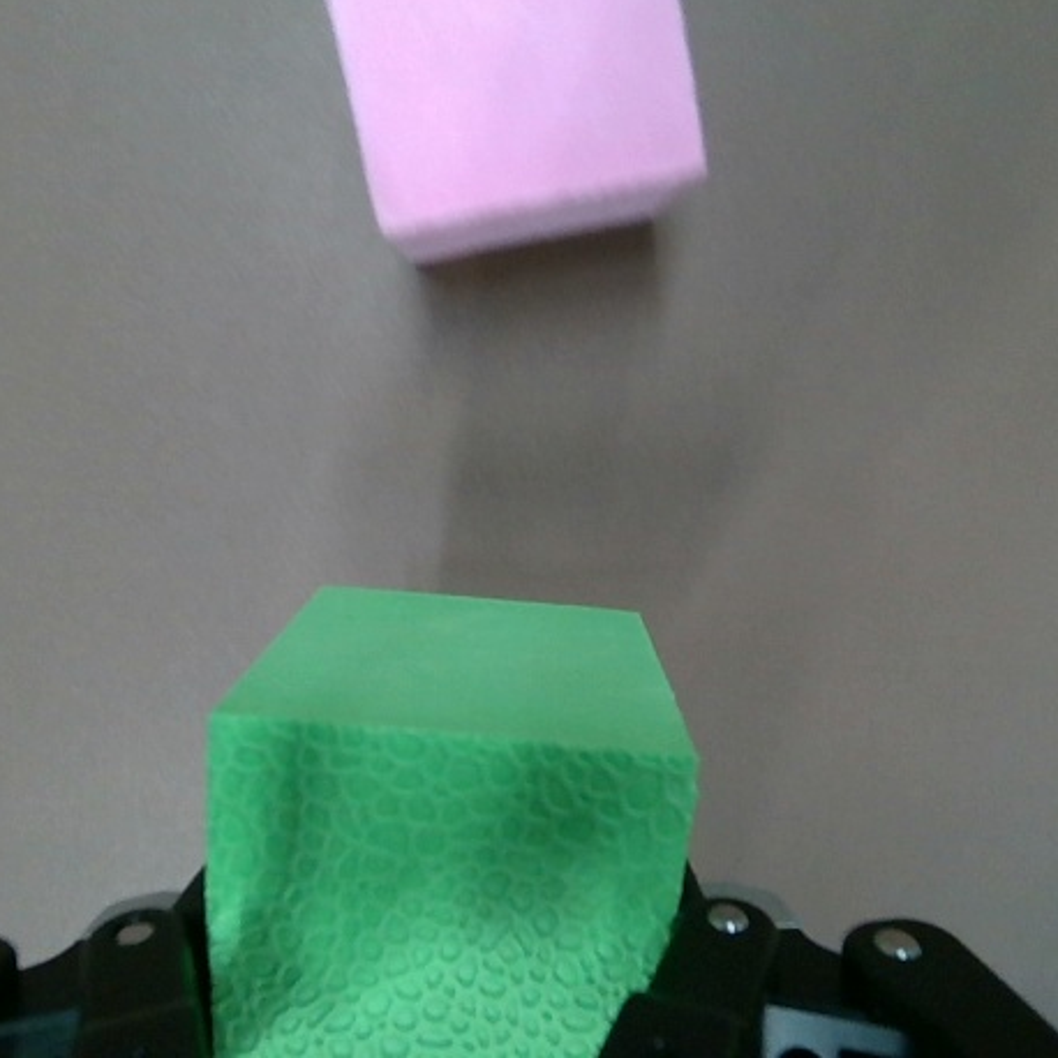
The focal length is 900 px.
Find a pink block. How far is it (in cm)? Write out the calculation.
Location: (513, 88)
Edge pixels: (352, 110), (687, 53)
Size in pixels = √((687 − 352)² + (110 − 53)²) = 340 px
Real size ≈ 5.9 cm
Depth = focal length × real size / size in pixels = 900 × 5.9 / 340 = 15.6 cm
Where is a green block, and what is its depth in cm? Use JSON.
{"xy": [442, 837], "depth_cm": 10.2}
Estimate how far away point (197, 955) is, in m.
0.114
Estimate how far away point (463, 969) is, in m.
0.104
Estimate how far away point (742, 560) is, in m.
0.230
